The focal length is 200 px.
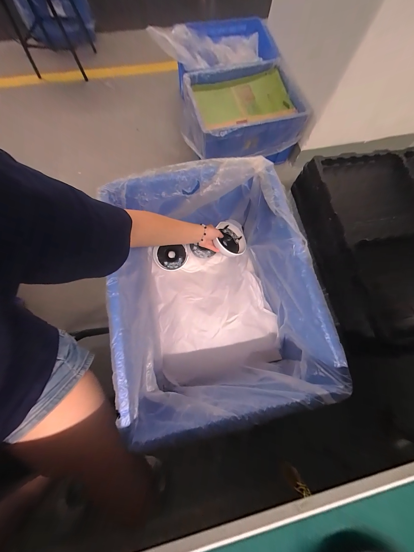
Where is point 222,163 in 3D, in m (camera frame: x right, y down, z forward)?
(0.038, -0.270, 0.480)

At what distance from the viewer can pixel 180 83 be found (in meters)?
1.12

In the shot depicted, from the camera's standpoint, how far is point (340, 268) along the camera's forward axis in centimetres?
50.1

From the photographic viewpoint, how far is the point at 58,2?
138.5 centimetres

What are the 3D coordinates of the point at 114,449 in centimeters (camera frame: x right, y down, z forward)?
(-19.3, 36.2, 41.5)

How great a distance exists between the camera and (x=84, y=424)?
1.445 feet

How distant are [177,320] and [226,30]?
1.77 meters

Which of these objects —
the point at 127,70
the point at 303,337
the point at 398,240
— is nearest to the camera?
the point at 303,337

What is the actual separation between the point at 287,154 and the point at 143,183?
42.86 inches

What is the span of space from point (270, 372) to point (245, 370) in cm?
7.3

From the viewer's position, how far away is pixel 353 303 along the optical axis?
0.50m

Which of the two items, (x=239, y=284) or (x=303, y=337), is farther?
(x=239, y=284)

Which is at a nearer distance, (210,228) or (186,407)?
(186,407)

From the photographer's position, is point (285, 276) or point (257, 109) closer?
point (285, 276)

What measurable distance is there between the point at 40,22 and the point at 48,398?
2451 millimetres

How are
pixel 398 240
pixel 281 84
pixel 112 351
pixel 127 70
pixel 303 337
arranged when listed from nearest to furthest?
pixel 112 351 → pixel 303 337 → pixel 398 240 → pixel 281 84 → pixel 127 70

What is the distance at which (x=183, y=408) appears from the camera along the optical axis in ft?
1.25

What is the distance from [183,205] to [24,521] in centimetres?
96.1

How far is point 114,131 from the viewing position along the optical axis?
1493mm

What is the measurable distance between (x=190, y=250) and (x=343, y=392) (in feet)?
1.83

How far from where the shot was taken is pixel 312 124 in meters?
0.97

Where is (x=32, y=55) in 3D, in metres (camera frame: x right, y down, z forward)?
(-1.230, -1.552, 1.401)

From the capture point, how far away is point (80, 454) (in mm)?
401
